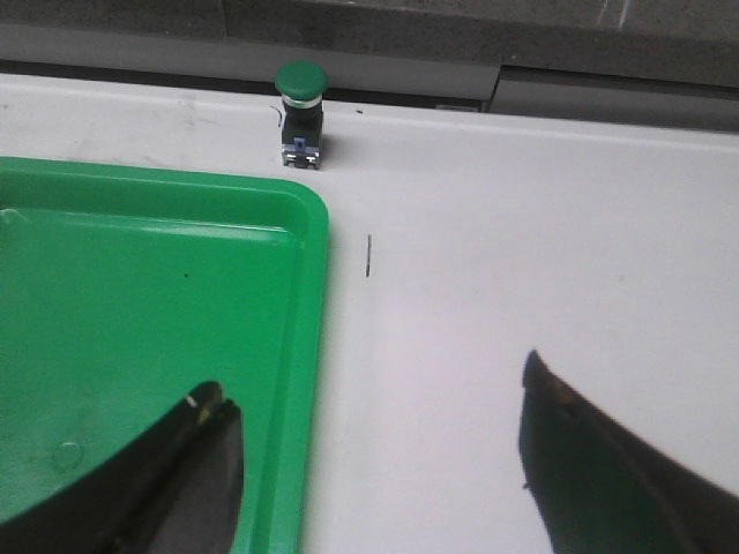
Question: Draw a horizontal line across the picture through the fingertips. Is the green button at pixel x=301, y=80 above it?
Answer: Yes.

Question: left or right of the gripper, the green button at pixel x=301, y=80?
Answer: That's left.

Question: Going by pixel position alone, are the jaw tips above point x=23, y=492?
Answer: Yes.

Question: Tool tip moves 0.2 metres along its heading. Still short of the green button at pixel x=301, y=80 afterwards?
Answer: yes

